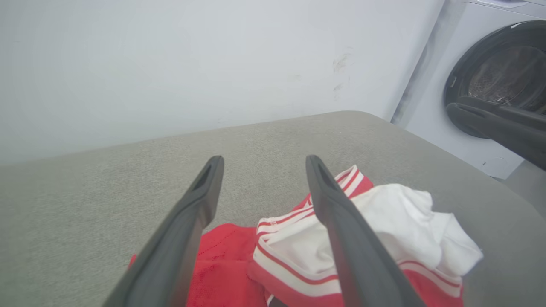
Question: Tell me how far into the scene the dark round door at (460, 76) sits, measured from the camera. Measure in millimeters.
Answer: 884

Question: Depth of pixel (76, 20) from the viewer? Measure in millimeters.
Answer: 364

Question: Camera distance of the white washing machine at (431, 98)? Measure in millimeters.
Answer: 985

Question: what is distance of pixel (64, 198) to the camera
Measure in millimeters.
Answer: 248

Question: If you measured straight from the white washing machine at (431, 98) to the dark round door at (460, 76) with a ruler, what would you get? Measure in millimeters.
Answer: 139

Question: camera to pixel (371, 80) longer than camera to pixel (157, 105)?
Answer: yes

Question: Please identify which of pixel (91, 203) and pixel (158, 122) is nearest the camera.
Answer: pixel (91, 203)

